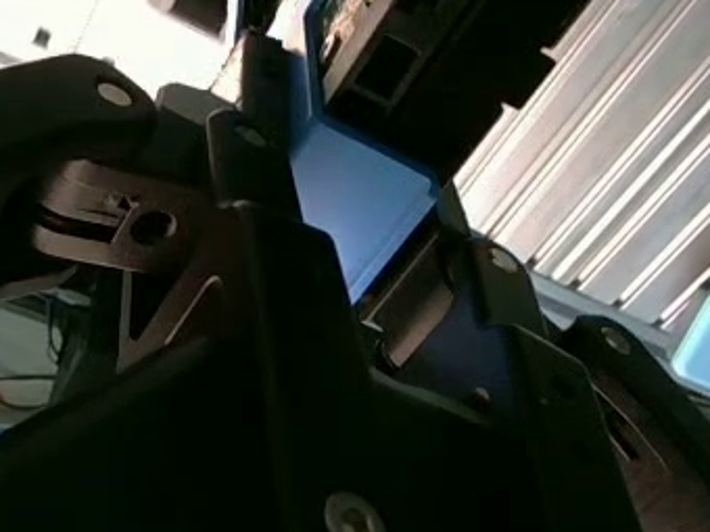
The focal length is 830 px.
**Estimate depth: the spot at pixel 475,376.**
10.8 centimeters

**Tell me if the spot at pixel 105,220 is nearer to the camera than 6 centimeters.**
no

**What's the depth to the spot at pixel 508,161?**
53.6 centimeters

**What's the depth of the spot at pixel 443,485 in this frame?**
8.3 centimeters

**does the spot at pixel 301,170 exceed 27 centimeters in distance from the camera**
no

